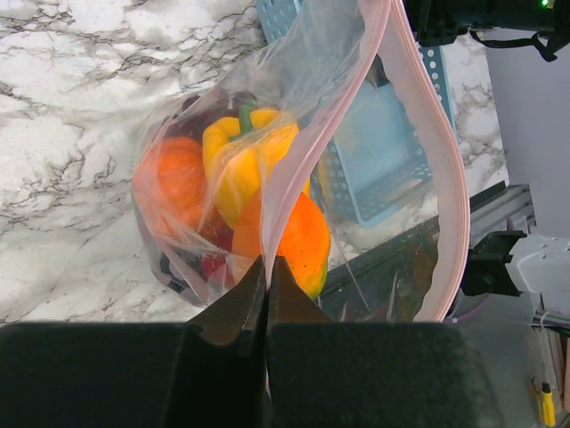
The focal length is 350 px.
Of point (205, 144) and the yellow pepper at (241, 157), the one sitting further away is point (205, 144).
Point (460, 112) lies at roughly 0.624 m from the camera.
The z-distance from the camera to point (0, 173) is 0.309 m.
